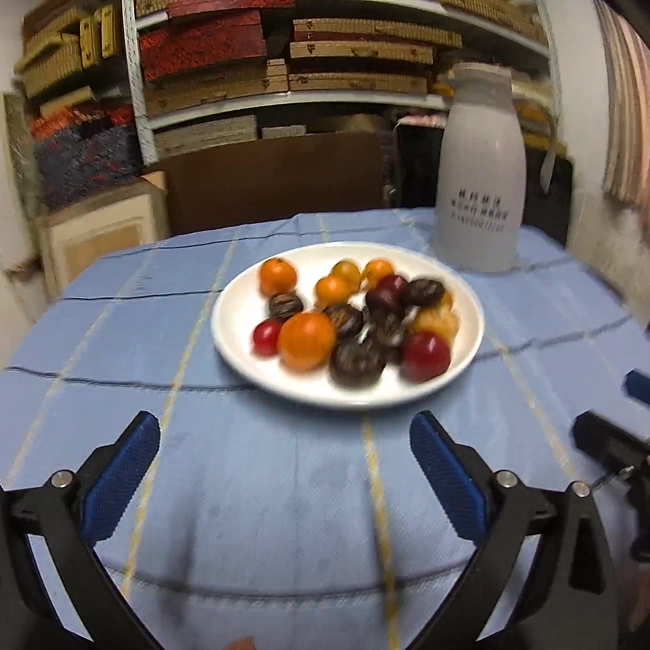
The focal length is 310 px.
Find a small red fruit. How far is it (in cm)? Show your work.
Position in the image: (266, 336)
Edges: (262, 357), (269, 318)
Apparent size = √((269 - 262)² + (357 - 318)²) = 40 px
Physical size ≈ 3.4 cm
Distance = focal length × physical size / apparent size = 310 × 3.4 / 40 = 26.4 cm
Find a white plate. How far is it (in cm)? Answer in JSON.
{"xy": [234, 345], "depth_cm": 26.0}
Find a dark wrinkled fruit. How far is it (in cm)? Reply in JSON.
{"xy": [356, 361], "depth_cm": 22.3}
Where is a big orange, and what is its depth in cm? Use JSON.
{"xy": [306, 340], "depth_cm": 23.1}
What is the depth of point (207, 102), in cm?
85.9
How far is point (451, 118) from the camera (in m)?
0.299
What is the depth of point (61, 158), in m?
0.955
